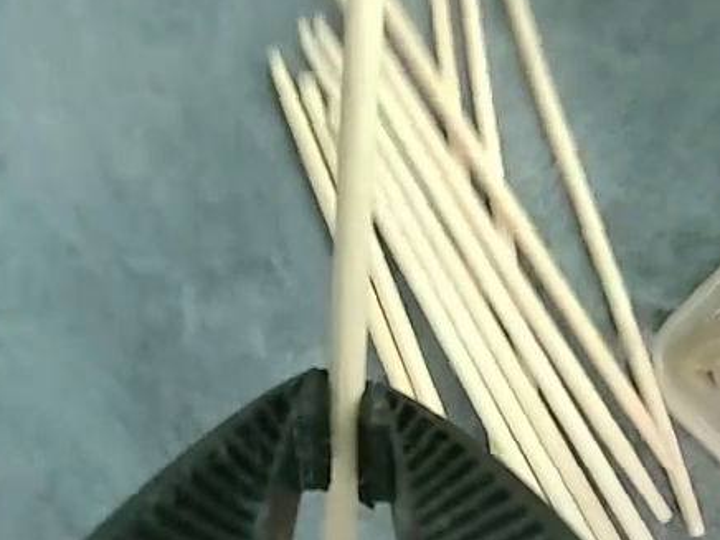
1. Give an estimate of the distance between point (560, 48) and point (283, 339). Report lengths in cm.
Approximately 12.6 cm.
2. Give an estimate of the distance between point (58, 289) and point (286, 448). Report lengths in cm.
Approximately 14.3 cm.
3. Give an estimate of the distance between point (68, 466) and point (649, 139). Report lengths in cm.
Approximately 19.6 cm.
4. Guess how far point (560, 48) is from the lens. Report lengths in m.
Approximately 0.234 m.
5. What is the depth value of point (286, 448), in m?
Approximately 0.109 m.
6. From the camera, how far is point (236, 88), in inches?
Approximately 9.3 in.
